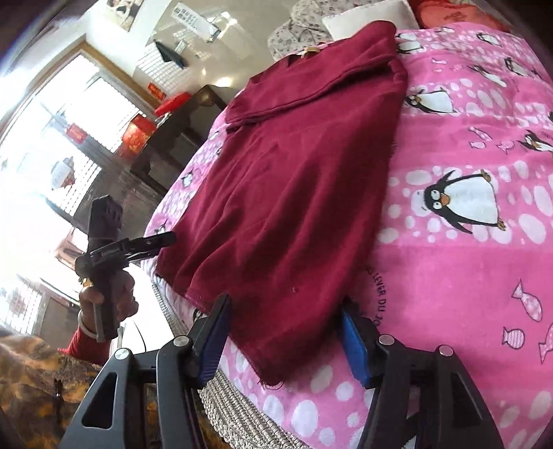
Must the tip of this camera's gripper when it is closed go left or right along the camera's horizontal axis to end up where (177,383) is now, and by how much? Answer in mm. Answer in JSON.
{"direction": "left", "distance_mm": 33}

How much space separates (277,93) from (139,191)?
2316 millimetres

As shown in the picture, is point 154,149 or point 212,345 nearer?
point 212,345

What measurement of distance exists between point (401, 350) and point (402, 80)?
248 millimetres

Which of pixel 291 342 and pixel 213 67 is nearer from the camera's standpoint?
pixel 291 342

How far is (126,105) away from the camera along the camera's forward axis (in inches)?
64.74

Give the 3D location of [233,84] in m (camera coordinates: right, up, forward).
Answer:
(-0.374, 1.374, 1.429)

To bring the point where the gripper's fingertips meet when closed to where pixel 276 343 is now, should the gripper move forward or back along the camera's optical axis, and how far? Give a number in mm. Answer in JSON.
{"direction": "back", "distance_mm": 24}

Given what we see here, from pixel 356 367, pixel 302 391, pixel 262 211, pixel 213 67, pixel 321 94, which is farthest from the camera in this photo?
pixel 213 67

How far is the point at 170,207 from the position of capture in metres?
0.414

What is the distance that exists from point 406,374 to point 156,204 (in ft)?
8.589

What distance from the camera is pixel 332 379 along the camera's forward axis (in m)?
0.092

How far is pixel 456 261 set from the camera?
81mm

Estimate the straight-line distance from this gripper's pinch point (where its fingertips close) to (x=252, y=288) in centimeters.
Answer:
2.4

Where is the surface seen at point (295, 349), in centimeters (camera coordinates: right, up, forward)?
(1.0, -5.5, 10.2)

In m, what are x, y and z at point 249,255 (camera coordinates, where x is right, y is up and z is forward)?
(-0.020, -0.008, 0.152)

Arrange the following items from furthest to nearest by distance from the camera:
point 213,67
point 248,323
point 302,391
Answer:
point 213,67, point 248,323, point 302,391

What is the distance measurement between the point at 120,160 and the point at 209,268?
2456 mm

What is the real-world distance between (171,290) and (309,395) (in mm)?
224

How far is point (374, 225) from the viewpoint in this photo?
4.78 inches

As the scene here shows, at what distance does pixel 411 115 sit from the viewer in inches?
5.62

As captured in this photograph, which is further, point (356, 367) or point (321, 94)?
point (321, 94)

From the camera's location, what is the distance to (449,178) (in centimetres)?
10.0

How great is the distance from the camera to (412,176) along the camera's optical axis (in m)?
0.120

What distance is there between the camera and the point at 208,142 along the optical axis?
0.459 meters

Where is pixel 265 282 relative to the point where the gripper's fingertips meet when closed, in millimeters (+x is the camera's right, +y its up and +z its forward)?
(-9, 11, 13)

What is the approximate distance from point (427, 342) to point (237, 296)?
12.0cm
